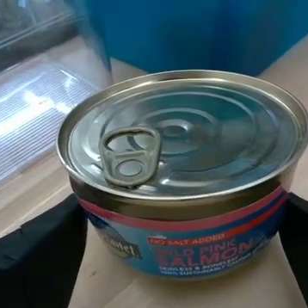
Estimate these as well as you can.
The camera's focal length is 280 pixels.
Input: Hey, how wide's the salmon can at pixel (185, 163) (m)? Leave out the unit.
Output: 0.064
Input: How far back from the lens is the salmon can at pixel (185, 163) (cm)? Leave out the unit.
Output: 8.7
